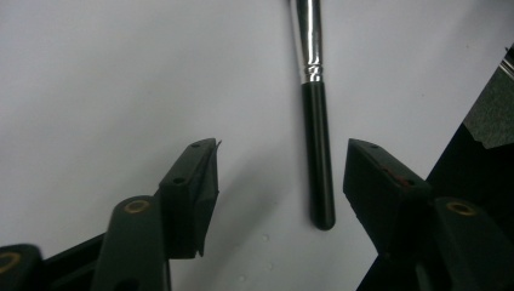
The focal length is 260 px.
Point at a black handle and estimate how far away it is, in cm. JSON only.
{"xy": [313, 87], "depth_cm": 13.3}
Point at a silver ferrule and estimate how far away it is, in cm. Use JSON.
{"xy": [306, 22], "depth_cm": 13.6}
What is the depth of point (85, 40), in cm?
12.3
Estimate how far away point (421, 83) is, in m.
0.160
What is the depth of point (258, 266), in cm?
13.2
